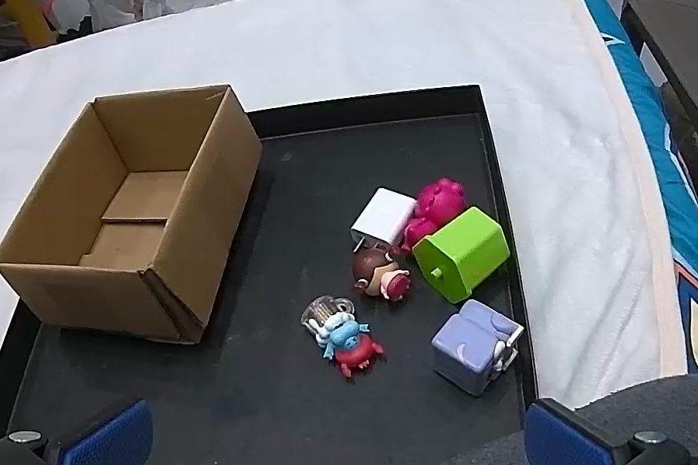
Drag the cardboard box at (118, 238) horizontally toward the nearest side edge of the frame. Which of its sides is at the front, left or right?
left
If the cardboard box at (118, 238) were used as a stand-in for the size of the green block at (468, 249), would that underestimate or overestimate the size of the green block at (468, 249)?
overestimate
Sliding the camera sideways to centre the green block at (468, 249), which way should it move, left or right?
right
